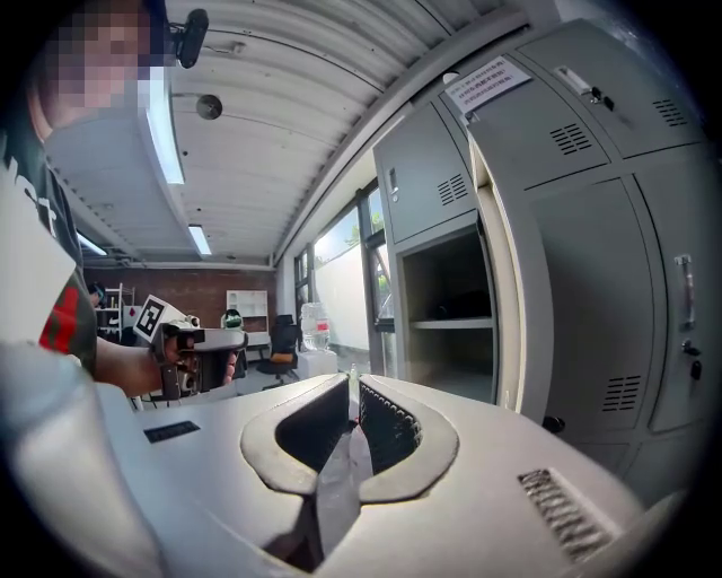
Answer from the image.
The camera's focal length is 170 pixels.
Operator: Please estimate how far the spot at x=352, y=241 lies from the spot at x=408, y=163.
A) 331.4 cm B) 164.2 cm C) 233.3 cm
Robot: B)
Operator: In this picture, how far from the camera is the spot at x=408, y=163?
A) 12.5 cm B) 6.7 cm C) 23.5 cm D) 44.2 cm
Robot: D)
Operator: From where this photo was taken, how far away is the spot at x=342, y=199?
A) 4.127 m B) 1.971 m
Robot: B)
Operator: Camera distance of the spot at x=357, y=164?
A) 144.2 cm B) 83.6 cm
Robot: A)
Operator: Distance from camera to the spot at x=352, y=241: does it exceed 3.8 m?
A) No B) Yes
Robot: A)
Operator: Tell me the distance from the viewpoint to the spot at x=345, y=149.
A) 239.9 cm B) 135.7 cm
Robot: B)
